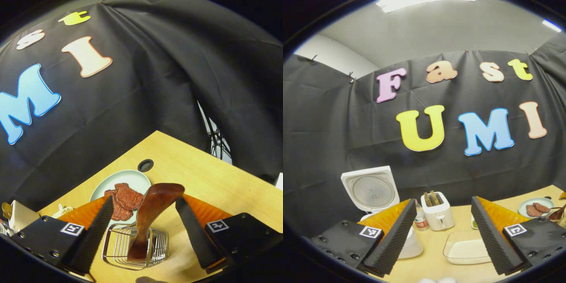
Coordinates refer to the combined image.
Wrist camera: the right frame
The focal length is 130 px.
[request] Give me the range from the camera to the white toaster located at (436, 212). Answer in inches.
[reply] 19.9 in
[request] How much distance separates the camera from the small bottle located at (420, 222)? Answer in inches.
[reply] 21.2 in
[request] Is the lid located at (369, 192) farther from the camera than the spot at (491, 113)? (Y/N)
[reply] N
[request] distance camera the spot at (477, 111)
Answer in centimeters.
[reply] 80.6 cm
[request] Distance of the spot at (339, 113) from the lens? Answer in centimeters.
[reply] 94.9 cm
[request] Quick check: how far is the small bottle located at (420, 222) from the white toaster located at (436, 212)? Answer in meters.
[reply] 0.139 m
